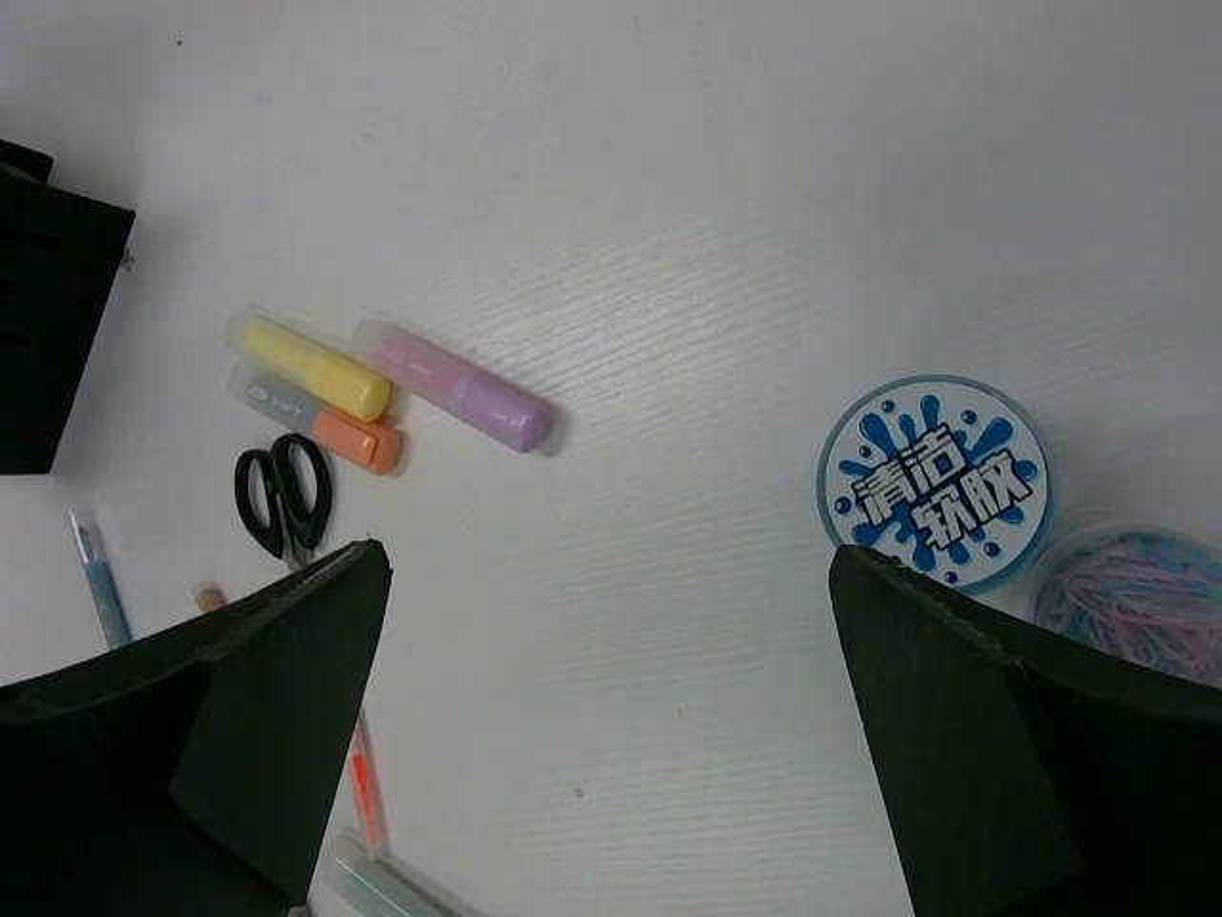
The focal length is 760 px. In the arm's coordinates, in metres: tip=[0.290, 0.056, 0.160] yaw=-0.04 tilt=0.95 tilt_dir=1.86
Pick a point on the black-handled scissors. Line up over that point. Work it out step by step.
Black-handled scissors: at (294, 526)
Where the gripper would land: (779, 515)
Gap right in the image ~ -0.252 m
Gap up in the image ~ -0.009 m
Image right, in the arm's axes = (cos(yaw), sin(yaw)) = (cos(-0.04), sin(-0.04)) = (0.999, -0.040)
Image up, in the arm's axes = (-sin(yaw), cos(yaw)) = (0.040, 0.999)
Move = gap right * image right + gap up * image up = -0.252 * (0.999, -0.040) + (-0.009) * (0.040, 0.999) = (-0.252, 0.001) m
Target = tip + move = (0.290, 0.056) + (-0.252, 0.001) = (0.038, 0.057) m
Distance to move = sqrt((-0.252)**2 + 0.001**2) = 0.252 m
Lined up before moving (within 0.02 m)? 0.252 >= 0.02, so no
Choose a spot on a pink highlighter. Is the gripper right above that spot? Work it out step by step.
Pink highlighter: at (482, 400)
Where the gripper would land: (779, 515)
Gap right in the image ~ -0.127 m
Gap up in the image ~ 0.051 m
Image right, in the arm's axes = (cos(yaw), sin(yaw)) = (cos(-0.04), sin(-0.04)) = (0.999, -0.040)
Image up, in the arm's axes = (-sin(yaw), cos(yaw)) = (0.040, 0.999)
Move = gap right * image right + gap up * image up = -0.127 * (0.999, -0.040) + 0.051 * (0.040, 0.999) = (-0.125, 0.056) m
Target = tip + move = (0.290, 0.056) + (-0.125, 0.056) = (0.165, 0.112) m
Distance to move = sqrt((-0.125)**2 + 0.056**2) = 0.137 m
Lined up (within 0.02 m)? 0.137 >= 0.02, so no
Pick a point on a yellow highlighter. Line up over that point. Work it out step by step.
Yellow highlighter: at (316, 367)
Where the gripper would land: (779, 515)
Gap right in the image ~ -0.227 m
Gap up in the image ~ 0.072 m
Image right, in the arm's axes = (cos(yaw), sin(yaw)) = (cos(-0.04), sin(-0.04)) = (0.999, -0.040)
Image up, in the arm's axes = (-sin(yaw), cos(yaw)) = (0.040, 0.999)
Move = gap right * image right + gap up * image up = -0.227 * (0.999, -0.040) + 0.072 * (0.040, 0.999) = (-0.224, 0.081) m
Target = tip + move = (0.290, 0.056) + (-0.224, 0.081) = (0.066, 0.137) m
Distance to move = sqrt((-0.224)**2 + 0.081**2) = 0.238 m
Lined up before moving (within 0.02 m)? 0.238 >= 0.02, so no
